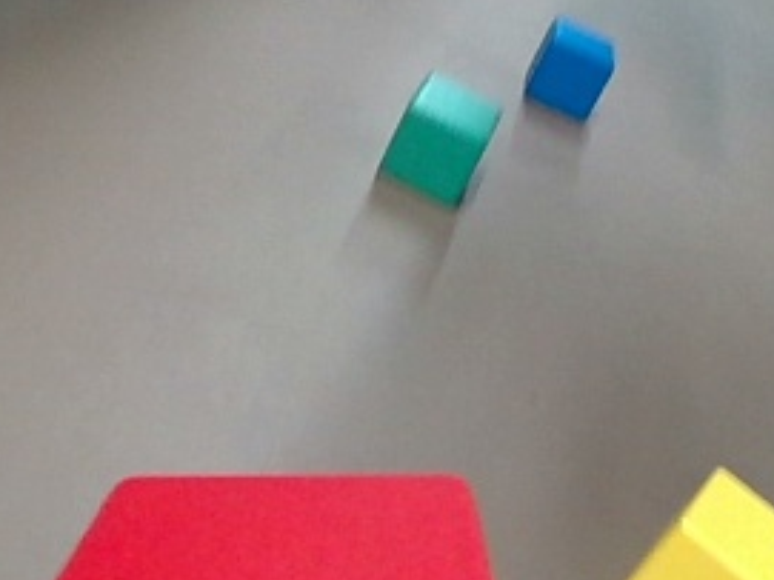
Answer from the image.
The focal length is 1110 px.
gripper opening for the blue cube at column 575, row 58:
5.4 cm
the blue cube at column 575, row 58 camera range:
79.0 cm
